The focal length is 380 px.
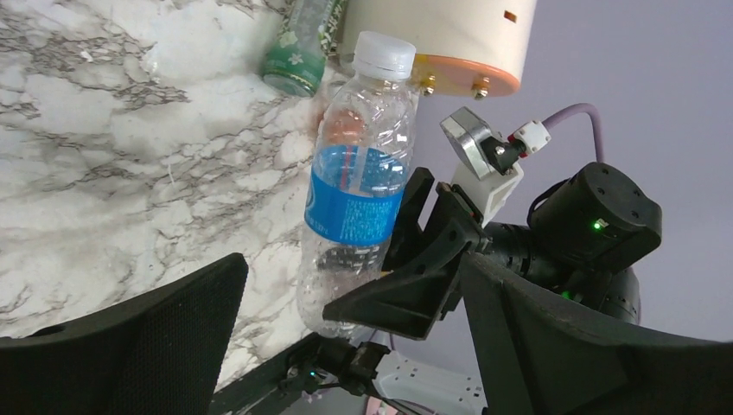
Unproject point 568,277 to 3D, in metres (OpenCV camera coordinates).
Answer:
(0.166, 0.055, 0.312)

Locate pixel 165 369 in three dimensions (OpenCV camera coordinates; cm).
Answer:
(-4.9, 3.8, 9.0)

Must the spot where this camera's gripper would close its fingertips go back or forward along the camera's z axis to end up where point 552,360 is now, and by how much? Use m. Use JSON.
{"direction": "back", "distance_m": 0.071}

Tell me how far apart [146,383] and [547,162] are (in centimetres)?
79.9

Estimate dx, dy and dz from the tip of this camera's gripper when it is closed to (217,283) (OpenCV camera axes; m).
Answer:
(-0.042, 0.004, -0.028)

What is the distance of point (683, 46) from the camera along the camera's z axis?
0.629 metres

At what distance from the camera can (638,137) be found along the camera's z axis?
67.4 centimetres

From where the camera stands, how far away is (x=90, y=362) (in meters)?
0.065

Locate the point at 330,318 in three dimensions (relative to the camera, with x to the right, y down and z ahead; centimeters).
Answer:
(-2.9, 7.8, 27.5)

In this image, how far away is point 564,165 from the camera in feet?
2.427

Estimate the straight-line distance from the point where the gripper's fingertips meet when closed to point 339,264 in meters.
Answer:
0.102

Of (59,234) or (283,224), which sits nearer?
(59,234)

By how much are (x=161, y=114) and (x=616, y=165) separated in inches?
29.29

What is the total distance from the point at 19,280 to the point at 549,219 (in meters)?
0.409

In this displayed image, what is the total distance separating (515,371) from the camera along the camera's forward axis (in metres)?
0.097

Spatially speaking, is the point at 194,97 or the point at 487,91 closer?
the point at 194,97

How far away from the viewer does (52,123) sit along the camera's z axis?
27.9 cm

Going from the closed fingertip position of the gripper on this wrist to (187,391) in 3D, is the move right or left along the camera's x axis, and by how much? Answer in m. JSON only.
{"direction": "left", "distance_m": 0.042}

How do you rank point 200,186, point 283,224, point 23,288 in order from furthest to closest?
point 283,224, point 200,186, point 23,288

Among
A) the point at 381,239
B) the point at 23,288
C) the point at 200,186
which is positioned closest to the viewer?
the point at 381,239

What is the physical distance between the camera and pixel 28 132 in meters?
0.269

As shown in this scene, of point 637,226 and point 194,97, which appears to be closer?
point 637,226

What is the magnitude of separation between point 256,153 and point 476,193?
0.292 metres

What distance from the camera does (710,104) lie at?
62.0 cm

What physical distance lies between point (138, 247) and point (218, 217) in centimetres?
9.3

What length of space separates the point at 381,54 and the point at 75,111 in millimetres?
256

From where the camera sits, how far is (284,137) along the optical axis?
499 mm
